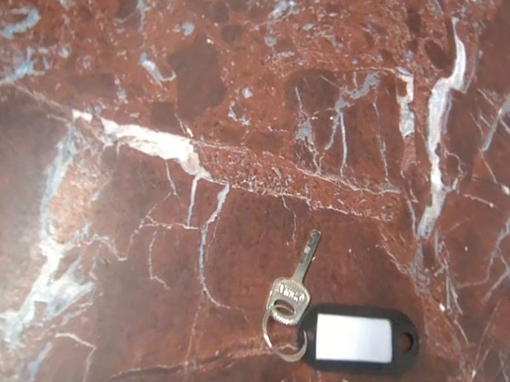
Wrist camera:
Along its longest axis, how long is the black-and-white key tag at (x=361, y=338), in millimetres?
48 millimetres
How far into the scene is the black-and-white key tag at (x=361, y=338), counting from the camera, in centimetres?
13.6 centimetres
